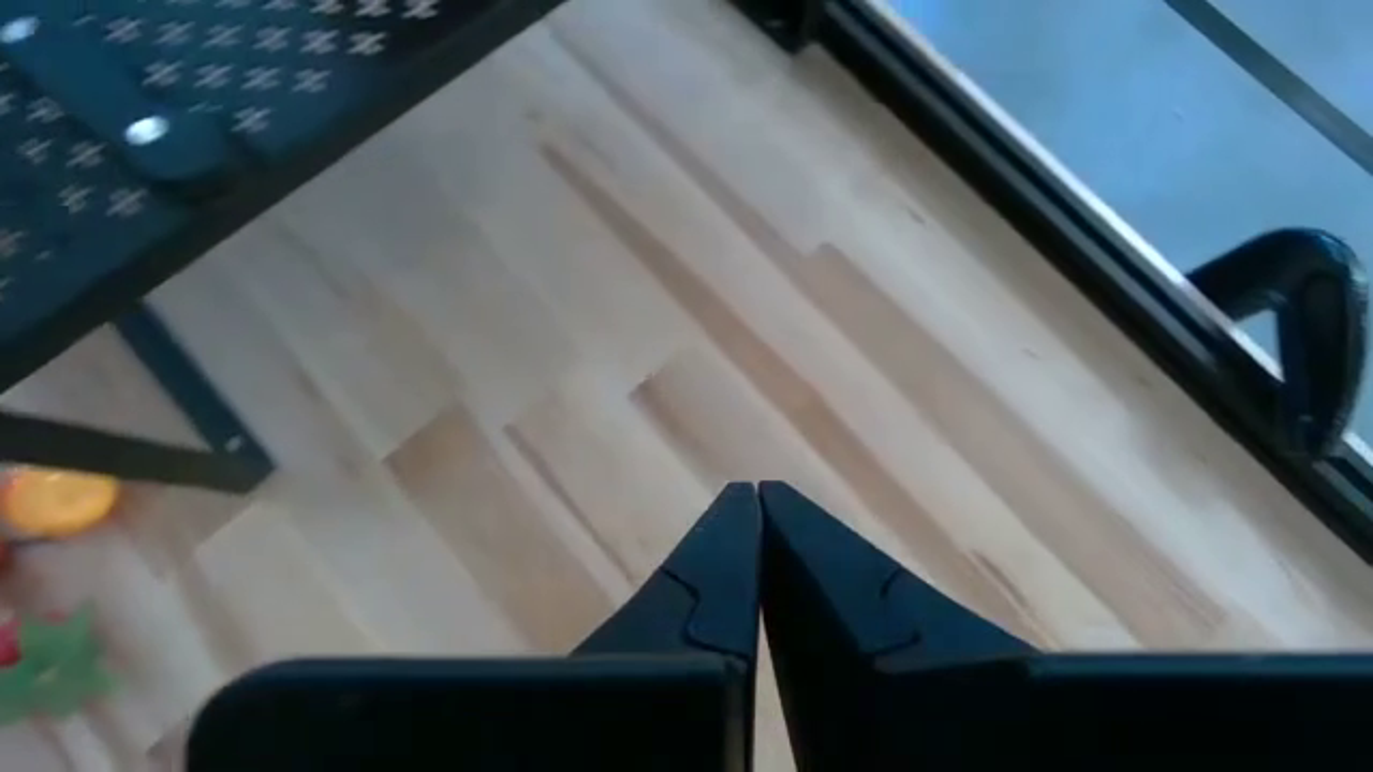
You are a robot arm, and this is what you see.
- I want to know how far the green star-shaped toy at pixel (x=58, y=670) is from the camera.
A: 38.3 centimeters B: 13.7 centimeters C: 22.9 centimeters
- C
